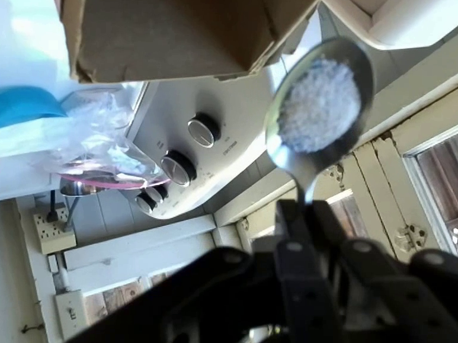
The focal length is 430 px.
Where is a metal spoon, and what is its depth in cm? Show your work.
Position in the image: (304, 164)
Opposite edges: (277, 166), (365, 53)
Size in the image = √((365 - 277)² + (166 - 53)²) = 143 px
Physical size ≈ 4.7 cm
Distance = focal length · physical size / size in the image = 430 · 4.7 / 143 = 14.1 cm
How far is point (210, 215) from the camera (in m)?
1.41
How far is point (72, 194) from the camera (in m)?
1.02
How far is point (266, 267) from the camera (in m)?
0.12
